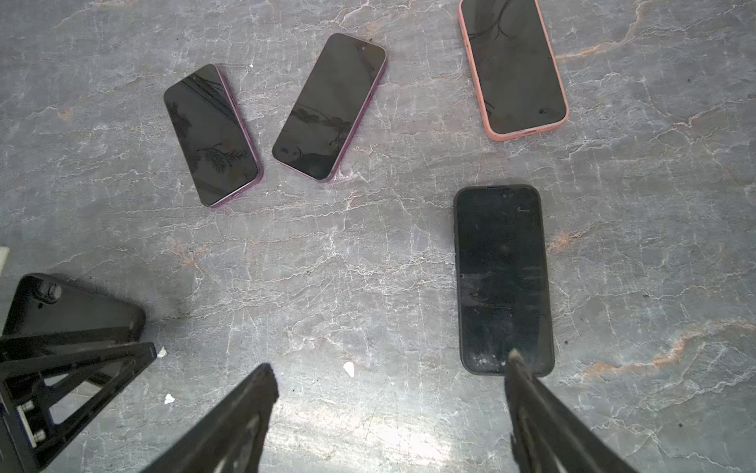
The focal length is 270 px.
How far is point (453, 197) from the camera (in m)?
0.254
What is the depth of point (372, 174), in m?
0.267
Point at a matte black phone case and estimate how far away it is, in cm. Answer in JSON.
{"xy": [78, 305], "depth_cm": 28.2}
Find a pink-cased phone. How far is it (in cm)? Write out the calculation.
Pixel: (513, 67)
Endpoints: (470, 73), (552, 53)
Span in the image = √((552 - 470)² + (73 - 53)²) = 84 px
Real span ≈ 7.7 cm
Depth = focal length × real span / span in the image = 270 × 7.7 / 84 = 24.8 cm
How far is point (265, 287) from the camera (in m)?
0.261
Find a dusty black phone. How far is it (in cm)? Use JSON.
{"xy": [503, 278], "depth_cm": 22.8}
